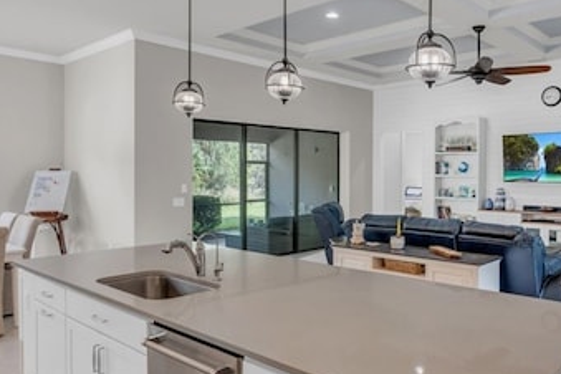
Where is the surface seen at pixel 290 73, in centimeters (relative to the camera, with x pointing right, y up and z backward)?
(8, 73, -325)

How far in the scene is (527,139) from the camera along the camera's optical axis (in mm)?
7374

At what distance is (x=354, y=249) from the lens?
4650 mm

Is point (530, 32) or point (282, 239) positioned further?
point (282, 239)

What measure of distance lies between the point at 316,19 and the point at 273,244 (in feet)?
11.9

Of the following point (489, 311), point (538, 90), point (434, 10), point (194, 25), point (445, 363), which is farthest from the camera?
point (538, 90)

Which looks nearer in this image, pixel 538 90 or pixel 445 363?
pixel 445 363

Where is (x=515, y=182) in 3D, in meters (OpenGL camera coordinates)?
(3.70, 0.07, -7.57)

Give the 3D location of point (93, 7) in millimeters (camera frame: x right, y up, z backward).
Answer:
(-1883, 1849, -5465)

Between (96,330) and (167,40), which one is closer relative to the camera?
(96,330)

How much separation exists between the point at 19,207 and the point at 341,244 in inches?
192

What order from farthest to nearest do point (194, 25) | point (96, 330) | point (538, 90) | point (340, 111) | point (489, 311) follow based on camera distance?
1. point (340, 111)
2. point (538, 90)
3. point (194, 25)
4. point (96, 330)
5. point (489, 311)

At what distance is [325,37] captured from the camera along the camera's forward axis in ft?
22.4

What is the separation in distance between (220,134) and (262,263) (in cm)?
447

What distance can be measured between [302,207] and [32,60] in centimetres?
444

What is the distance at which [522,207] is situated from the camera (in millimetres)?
7501

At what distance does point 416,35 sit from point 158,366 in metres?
5.21

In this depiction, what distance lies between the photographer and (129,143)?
251 inches

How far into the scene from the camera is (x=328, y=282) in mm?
2571

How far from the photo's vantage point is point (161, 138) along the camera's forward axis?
21.5 feet

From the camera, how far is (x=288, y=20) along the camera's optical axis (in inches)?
238

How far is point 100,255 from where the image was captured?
138 inches

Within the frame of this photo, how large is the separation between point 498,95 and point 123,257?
6590 millimetres
